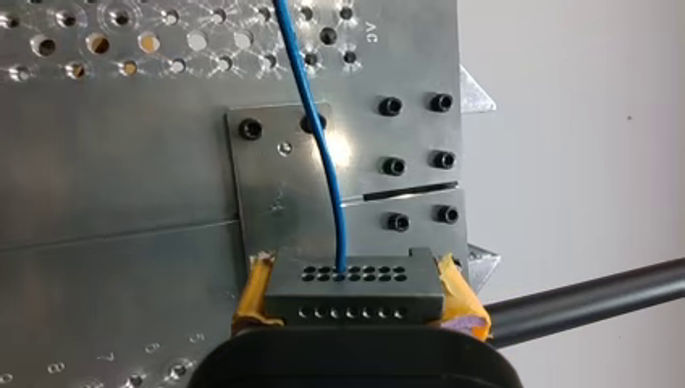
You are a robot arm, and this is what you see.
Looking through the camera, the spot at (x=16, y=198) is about 200 mm away.
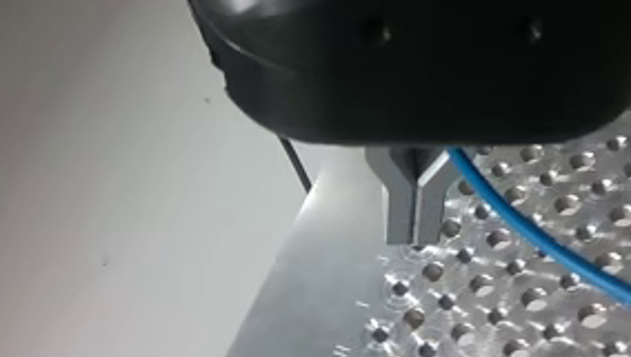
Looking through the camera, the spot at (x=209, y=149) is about 1409 mm away.
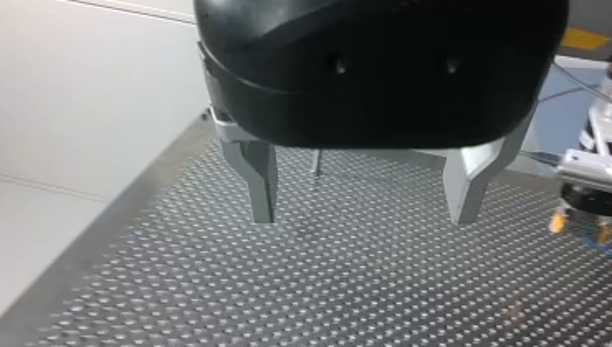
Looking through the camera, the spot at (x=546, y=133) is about 1098 mm away.
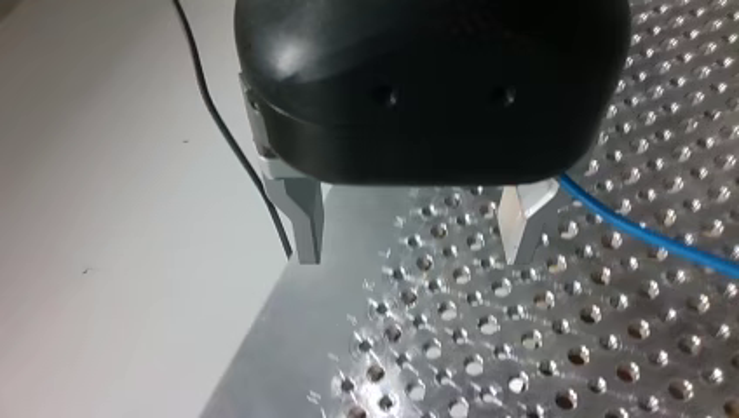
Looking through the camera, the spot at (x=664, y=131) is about 280 mm away.
